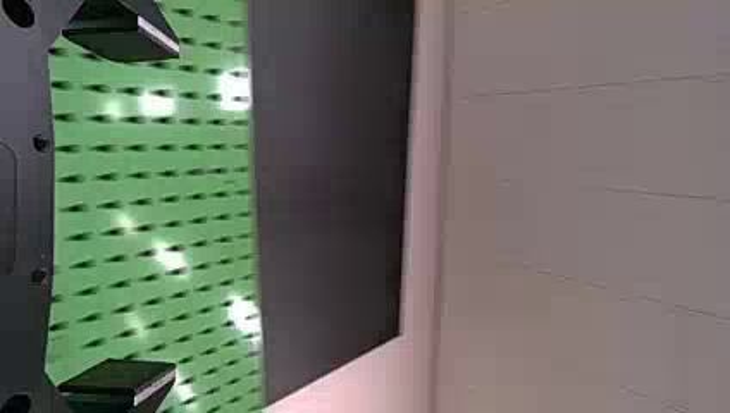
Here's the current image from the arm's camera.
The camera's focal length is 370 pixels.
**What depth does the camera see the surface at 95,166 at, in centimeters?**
62.8 cm

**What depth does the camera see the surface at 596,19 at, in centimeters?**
104.5 cm

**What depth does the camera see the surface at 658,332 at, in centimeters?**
103.6 cm

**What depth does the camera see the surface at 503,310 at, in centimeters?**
137.6 cm

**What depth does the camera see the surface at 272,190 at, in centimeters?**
94.3 cm

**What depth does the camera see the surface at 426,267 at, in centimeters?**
149.7 cm

